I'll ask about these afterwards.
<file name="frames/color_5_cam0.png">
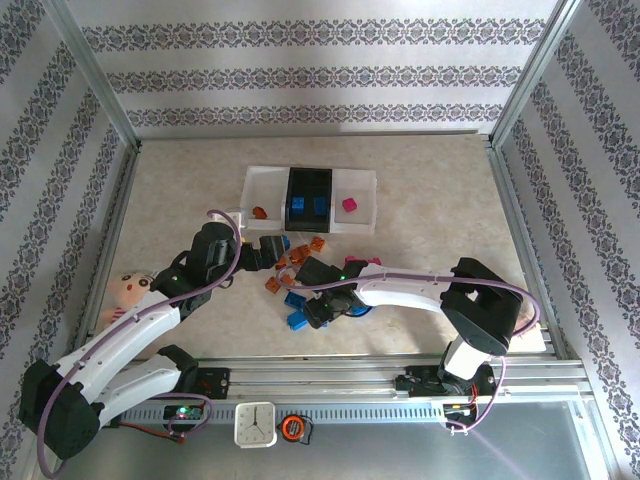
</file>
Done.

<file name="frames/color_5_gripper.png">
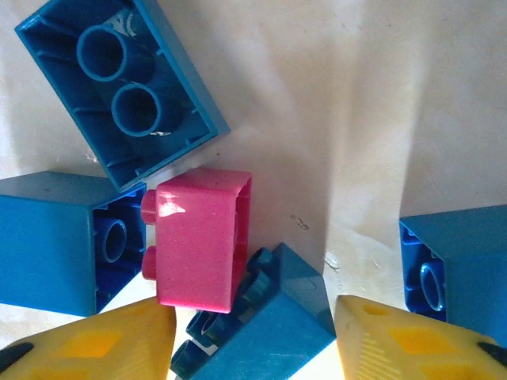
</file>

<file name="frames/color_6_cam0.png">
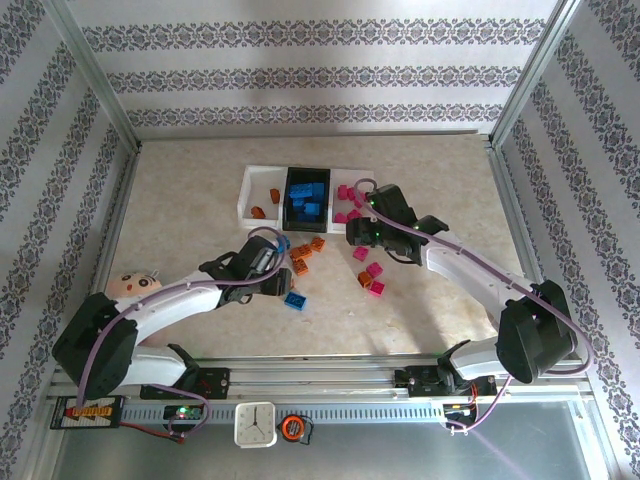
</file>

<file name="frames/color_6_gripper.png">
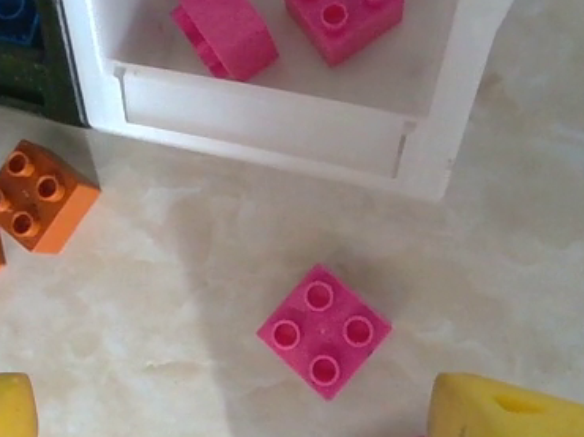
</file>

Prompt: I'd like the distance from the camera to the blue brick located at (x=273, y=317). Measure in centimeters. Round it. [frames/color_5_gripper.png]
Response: 8 centimetres

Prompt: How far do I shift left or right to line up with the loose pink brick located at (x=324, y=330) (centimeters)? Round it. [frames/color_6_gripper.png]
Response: 3 centimetres right

